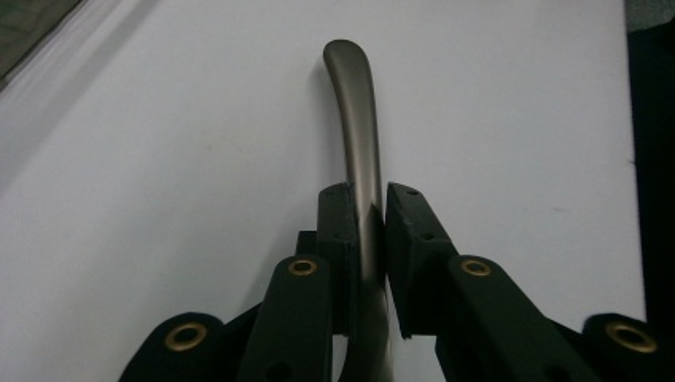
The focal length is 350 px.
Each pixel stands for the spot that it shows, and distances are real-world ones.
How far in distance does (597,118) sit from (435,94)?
7.6 centimetres

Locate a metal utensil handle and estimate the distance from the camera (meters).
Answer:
[355, 120], 0.115 meters

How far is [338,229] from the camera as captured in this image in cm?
8.0

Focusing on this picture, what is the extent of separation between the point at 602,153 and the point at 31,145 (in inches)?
9.31

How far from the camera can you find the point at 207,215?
0.127 metres

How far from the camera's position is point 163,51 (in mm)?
159

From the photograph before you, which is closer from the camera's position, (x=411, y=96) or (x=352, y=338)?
(x=352, y=338)

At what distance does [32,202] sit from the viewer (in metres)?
0.125

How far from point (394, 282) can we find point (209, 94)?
115mm

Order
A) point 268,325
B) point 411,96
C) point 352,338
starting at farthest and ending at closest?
point 411,96, point 352,338, point 268,325

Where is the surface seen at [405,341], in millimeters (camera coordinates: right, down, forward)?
(19, 42, 96)

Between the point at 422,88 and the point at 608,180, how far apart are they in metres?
0.088

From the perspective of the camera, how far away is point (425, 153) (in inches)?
5.67

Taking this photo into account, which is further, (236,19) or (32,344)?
(236,19)

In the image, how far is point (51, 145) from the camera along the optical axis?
0.443 feet

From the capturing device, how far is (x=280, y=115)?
148 mm

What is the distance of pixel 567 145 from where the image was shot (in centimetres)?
15.0

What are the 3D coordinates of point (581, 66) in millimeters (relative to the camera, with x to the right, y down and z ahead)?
(122, -63, 171)
